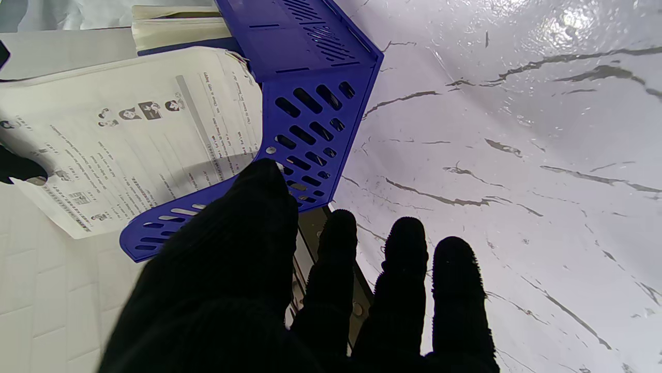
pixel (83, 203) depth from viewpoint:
35.2 centimetres
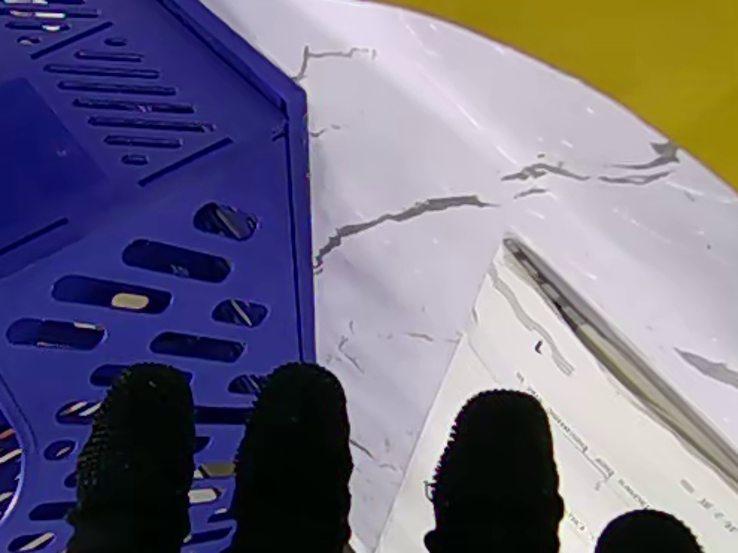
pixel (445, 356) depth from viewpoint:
25.2 centimetres
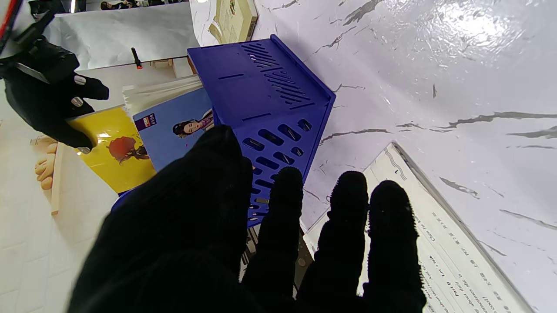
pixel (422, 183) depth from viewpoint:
19.5 centimetres
